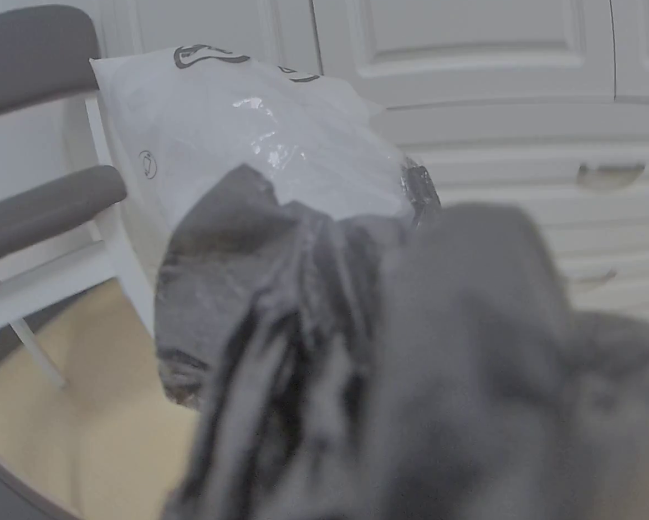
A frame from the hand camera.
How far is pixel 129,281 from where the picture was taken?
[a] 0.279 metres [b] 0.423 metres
[a] 0.279 metres
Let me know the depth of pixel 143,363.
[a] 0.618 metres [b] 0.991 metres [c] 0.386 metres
[a] 0.618 metres
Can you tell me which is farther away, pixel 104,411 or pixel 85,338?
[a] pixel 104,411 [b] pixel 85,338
[b] pixel 85,338
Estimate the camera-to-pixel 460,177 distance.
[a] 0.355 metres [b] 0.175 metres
[a] 0.355 metres
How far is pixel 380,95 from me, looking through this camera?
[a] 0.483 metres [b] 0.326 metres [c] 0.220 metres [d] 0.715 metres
[b] 0.326 metres
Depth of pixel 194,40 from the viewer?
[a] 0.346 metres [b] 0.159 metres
[a] 0.346 metres
